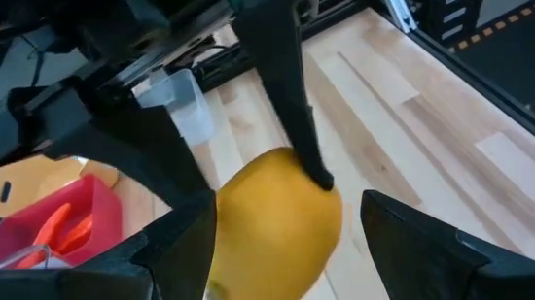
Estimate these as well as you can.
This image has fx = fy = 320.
How much should the claw move across and up or down to aim at the yellow lemon @ 279,215? Tell me briefly.
Answer:
The offset is 3 mm left and 2 mm down.
What's the depth of the yellow lemon @ 279,215 in this frame? Tell me briefly.
Answer:
Somewhere near 109 mm.
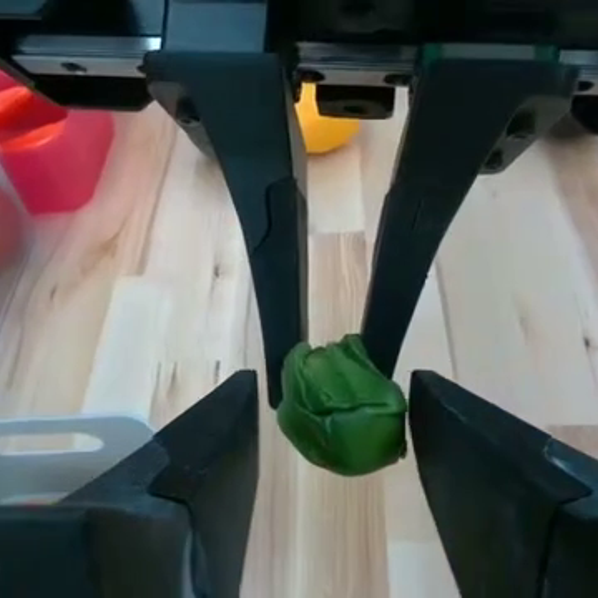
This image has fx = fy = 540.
What's the depth of the green pepper @ 343,407 in this frame? Tell me briefly.
Answer:
Somewhere near 104 mm.
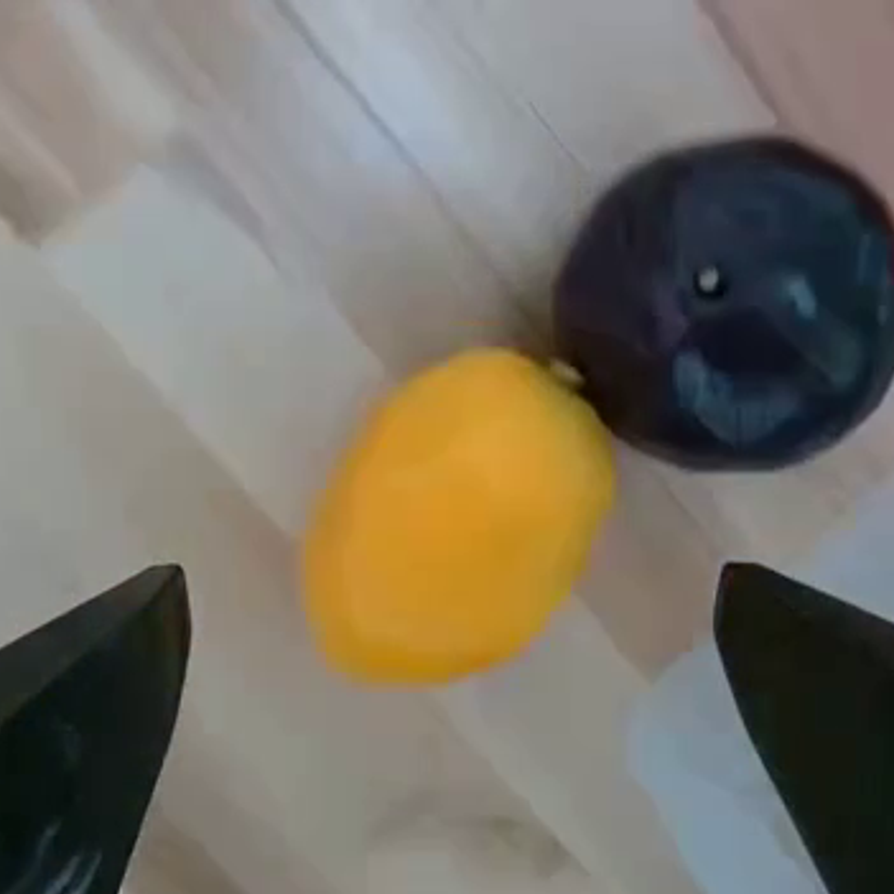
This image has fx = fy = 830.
What's the depth of the yellow lemon @ 472,487 in this frame? Tell me briefly.
Answer:
Somewhere near 154 mm.
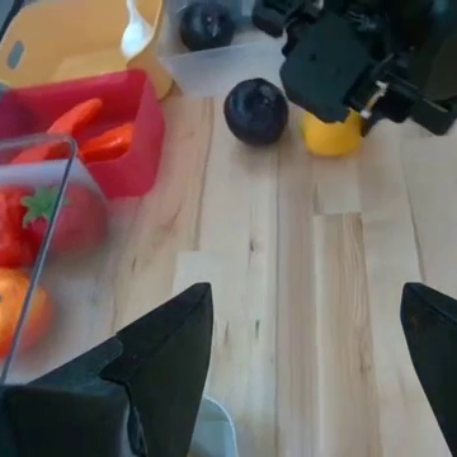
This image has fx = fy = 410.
What's the depth of the yellow lemon @ 331,139 in this frame? Tell me briefly.
Answer:
Somewhere near 392 mm.
